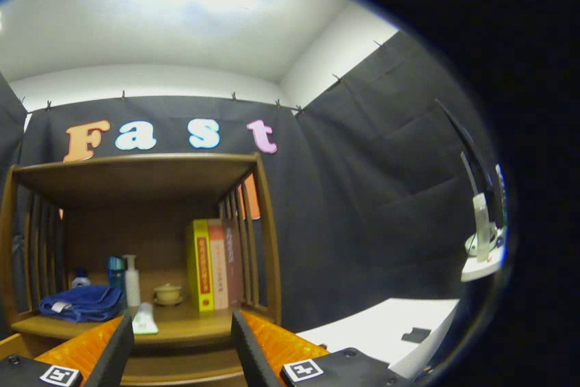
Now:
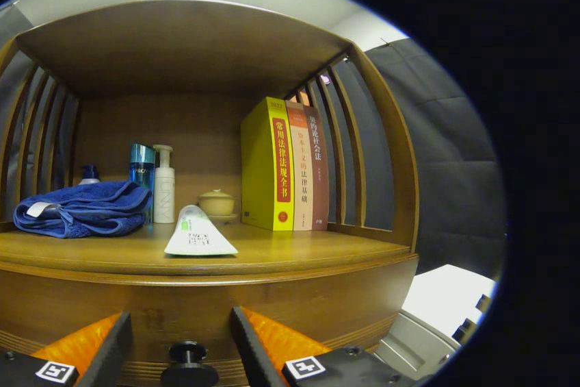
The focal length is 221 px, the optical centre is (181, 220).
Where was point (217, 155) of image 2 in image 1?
[166, 256]
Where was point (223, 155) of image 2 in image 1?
[174, 253]
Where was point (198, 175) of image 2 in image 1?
[155, 271]
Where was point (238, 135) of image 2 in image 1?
[182, 239]
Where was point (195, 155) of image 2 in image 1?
[152, 254]
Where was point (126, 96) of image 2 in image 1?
[98, 208]
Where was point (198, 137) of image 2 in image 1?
[152, 242]
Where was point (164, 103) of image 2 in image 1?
[127, 214]
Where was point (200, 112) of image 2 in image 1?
[153, 221]
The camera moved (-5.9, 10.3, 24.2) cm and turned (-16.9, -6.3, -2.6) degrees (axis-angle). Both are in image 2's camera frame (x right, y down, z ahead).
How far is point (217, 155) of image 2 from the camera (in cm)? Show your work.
In image 1: (166, 256)
Lens distortion: too large to triangulate
Depth: about 53.4 cm
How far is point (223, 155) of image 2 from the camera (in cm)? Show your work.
In image 1: (174, 253)
Lens distortion: too large to triangulate
Depth: about 53.3 cm
